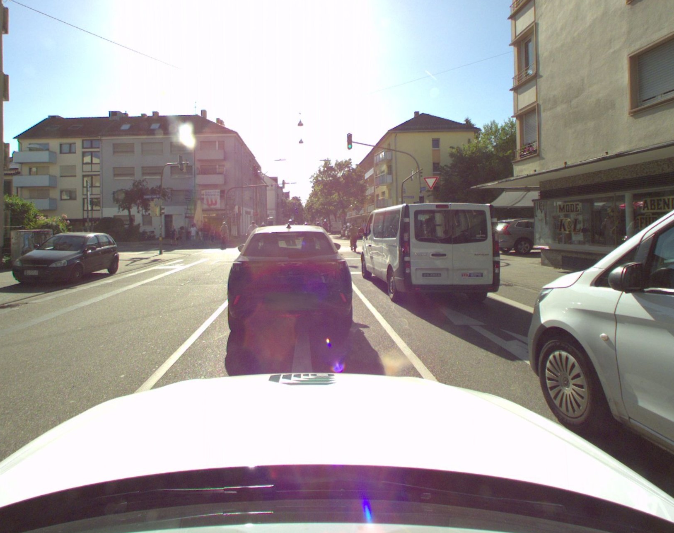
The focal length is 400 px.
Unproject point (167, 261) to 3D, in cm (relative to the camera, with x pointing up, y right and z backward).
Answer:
(24, -795, -1815)

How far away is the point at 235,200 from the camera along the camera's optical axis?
45420mm

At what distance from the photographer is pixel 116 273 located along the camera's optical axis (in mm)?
13357

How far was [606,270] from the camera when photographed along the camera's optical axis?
2.70 meters

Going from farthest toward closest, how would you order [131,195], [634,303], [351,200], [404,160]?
[351,200]
[404,160]
[131,195]
[634,303]

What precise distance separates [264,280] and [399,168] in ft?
143

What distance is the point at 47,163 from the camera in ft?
142

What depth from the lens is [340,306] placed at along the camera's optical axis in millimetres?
5574

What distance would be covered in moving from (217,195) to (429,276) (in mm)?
39215

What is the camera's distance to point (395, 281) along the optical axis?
804 cm

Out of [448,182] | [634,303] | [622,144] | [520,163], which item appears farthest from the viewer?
[448,182]

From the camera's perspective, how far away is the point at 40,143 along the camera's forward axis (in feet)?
141

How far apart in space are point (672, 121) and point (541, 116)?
495 centimetres

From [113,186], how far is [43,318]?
44.2 meters

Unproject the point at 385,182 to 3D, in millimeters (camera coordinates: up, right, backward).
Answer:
(9911, 5440, -47221)

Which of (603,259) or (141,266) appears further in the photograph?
(141,266)

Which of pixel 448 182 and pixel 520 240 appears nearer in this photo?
pixel 520 240

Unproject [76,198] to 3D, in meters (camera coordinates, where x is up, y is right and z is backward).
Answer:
(7.87, -30.85, -43.94)

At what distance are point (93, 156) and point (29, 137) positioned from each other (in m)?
6.93

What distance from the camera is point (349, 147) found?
21.8 metres

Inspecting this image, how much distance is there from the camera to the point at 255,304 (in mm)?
5450

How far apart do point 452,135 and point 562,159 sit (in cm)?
3629

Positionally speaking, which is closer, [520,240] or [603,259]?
[603,259]
